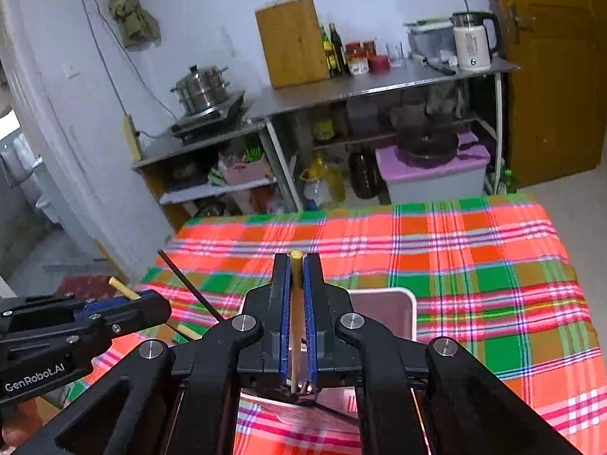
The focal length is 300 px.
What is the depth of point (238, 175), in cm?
136.7
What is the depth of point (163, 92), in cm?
166.7
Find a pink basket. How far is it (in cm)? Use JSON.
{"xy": [245, 172], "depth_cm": 135.0}
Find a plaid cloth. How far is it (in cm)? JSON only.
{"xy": [488, 273], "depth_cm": 32.4}
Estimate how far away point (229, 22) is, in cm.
142.2
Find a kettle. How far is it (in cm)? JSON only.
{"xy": [475, 53], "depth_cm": 93.0}
